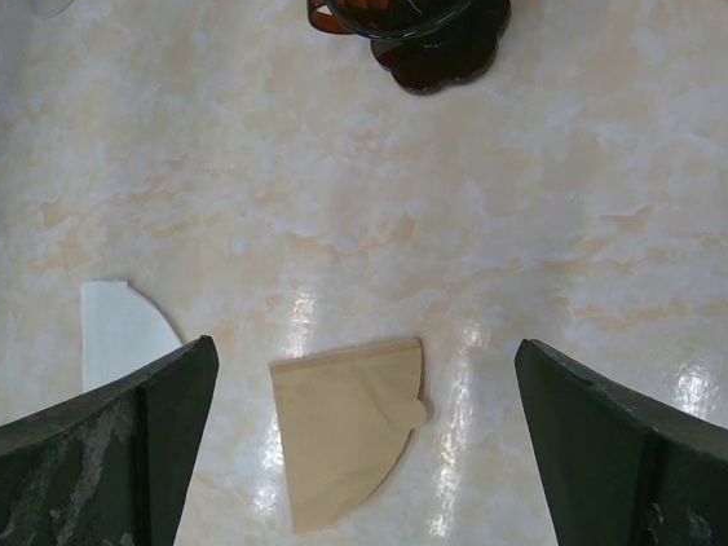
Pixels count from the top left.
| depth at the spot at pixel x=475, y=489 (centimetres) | 31 |
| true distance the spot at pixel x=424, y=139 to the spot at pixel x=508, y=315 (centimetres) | 13 |
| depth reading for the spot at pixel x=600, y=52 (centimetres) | 31 |
